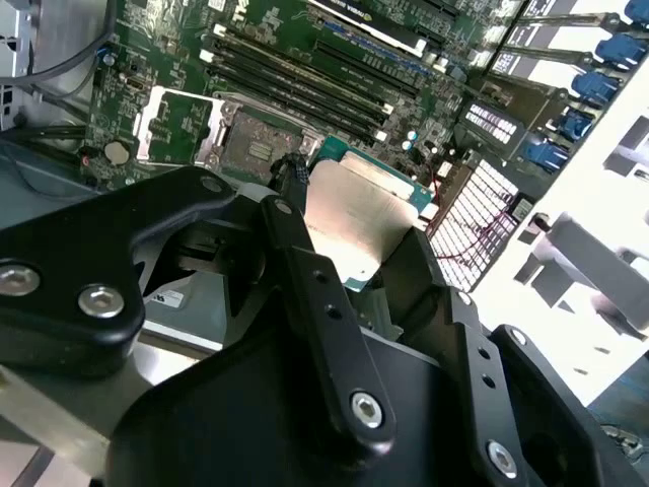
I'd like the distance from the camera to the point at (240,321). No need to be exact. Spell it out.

Ten centimetres.

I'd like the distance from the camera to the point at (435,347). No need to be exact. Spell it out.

Eleven centimetres.

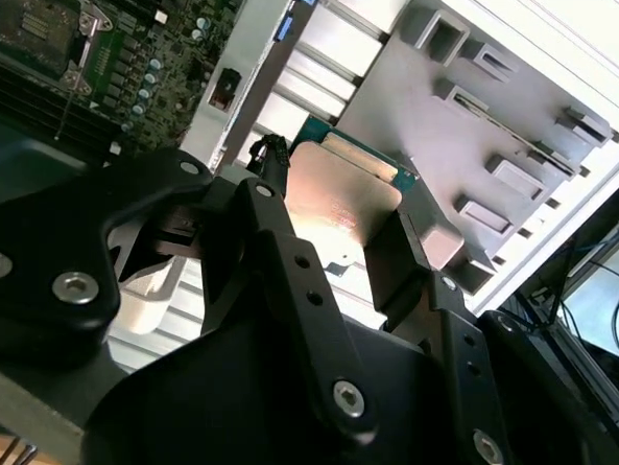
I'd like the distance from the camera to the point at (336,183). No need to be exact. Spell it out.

Fifteen centimetres.

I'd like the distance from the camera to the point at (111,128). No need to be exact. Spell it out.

Thirty-five centimetres.

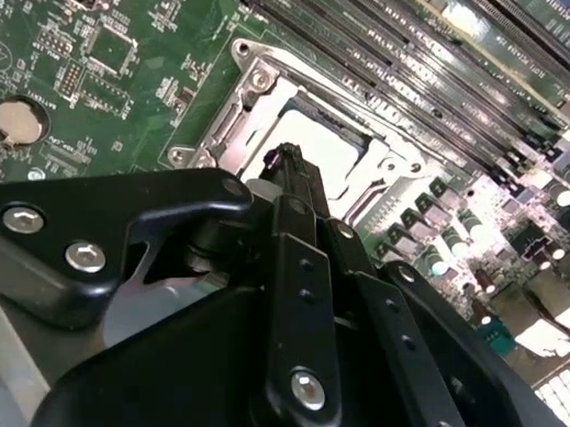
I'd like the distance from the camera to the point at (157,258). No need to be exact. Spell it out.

Eleven centimetres.

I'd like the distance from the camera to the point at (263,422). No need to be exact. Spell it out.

Six centimetres.

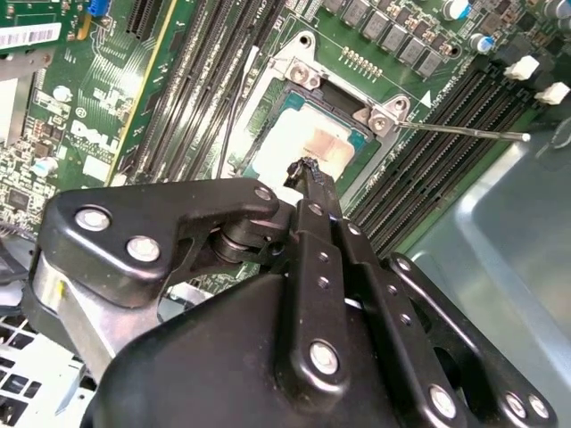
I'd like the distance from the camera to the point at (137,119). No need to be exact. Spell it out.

Sixteen centimetres.

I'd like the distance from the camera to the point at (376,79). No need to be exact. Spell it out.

Seventeen centimetres.

